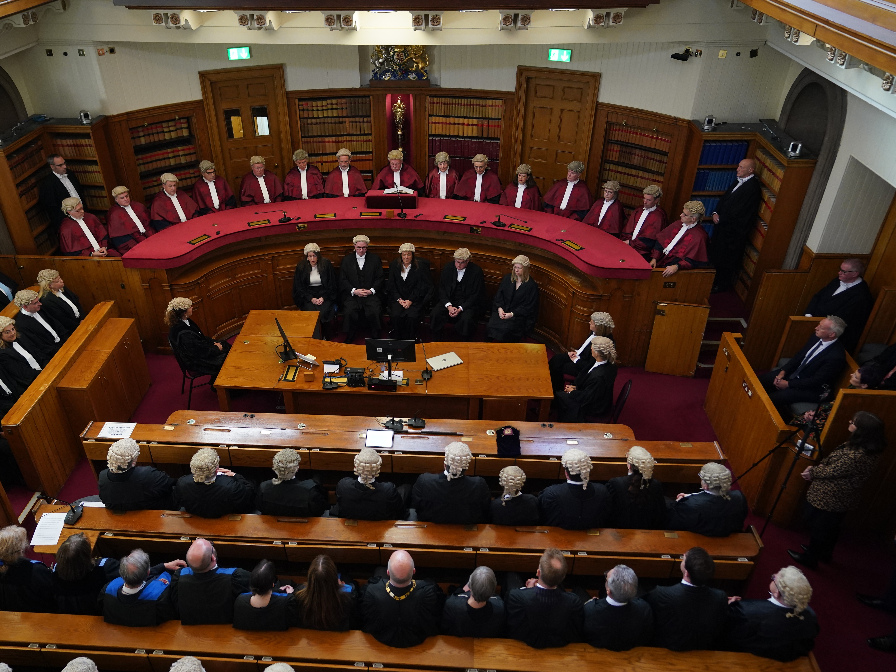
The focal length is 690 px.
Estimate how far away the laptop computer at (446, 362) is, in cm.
723.5
